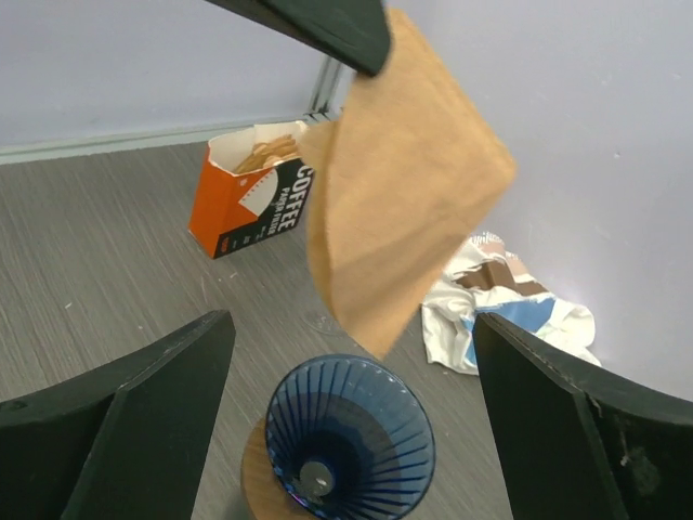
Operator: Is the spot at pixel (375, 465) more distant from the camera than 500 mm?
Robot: No
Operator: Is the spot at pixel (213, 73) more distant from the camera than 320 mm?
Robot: Yes
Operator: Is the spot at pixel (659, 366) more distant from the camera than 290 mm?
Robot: Yes
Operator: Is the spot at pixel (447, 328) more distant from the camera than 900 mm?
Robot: No
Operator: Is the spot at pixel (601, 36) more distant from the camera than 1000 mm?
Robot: No
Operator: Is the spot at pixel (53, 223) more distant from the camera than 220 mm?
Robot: Yes
